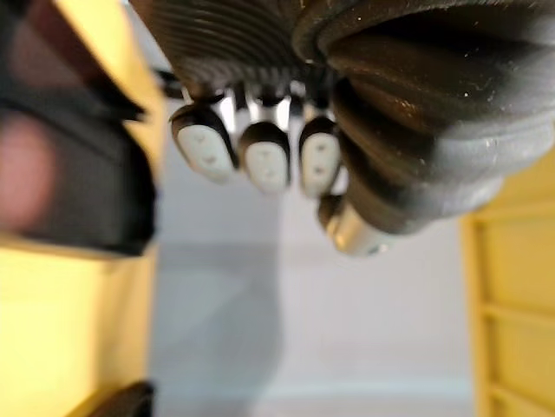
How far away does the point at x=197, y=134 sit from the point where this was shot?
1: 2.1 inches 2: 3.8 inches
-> 2: 3.8 inches
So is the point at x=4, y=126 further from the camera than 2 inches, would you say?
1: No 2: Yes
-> 2: Yes
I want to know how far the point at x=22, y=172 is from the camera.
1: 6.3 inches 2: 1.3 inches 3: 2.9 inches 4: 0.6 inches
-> 1: 6.3 inches
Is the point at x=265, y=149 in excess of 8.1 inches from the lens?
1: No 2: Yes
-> 1: No
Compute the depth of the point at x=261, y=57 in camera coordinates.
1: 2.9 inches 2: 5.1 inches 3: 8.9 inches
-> 1: 2.9 inches
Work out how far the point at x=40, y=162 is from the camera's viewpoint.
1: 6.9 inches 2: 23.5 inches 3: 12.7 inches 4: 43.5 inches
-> 1: 6.9 inches
